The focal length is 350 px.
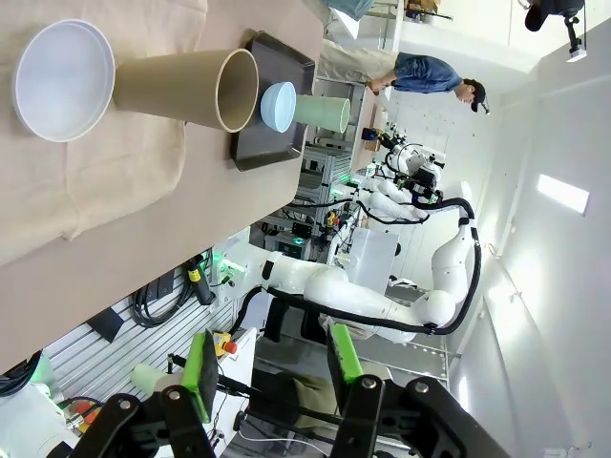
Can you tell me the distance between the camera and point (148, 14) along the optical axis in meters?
0.34

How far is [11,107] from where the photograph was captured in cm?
22.8

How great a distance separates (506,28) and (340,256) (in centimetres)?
362.1

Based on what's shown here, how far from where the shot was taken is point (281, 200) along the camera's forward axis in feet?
3.37

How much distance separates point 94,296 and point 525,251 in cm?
373.4

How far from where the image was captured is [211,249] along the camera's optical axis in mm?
999

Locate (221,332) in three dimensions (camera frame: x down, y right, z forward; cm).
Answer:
(34.0, -27.2, 117.2)

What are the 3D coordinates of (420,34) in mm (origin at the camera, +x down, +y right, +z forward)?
(-2501, 1521, 3618)

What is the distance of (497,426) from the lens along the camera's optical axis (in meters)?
2.37

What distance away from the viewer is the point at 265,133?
2.601 ft

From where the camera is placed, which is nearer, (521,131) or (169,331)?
(169,331)

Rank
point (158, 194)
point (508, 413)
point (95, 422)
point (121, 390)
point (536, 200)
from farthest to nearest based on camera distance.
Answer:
1. point (536, 200)
2. point (508, 413)
3. point (121, 390)
4. point (158, 194)
5. point (95, 422)

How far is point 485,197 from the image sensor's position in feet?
15.88

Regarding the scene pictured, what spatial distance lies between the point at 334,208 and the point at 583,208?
2081 millimetres

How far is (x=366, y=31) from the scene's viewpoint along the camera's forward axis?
11.309 feet

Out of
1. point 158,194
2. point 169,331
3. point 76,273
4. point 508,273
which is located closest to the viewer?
point 76,273

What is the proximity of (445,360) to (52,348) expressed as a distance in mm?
4388

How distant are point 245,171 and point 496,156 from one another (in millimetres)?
5138

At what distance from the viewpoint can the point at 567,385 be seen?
1667 millimetres

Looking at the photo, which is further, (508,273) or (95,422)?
(508,273)

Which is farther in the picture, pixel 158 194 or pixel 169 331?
pixel 169 331

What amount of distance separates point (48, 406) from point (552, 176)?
385.7cm

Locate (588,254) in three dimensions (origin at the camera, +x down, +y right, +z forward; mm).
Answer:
(134, 2145, 1915)
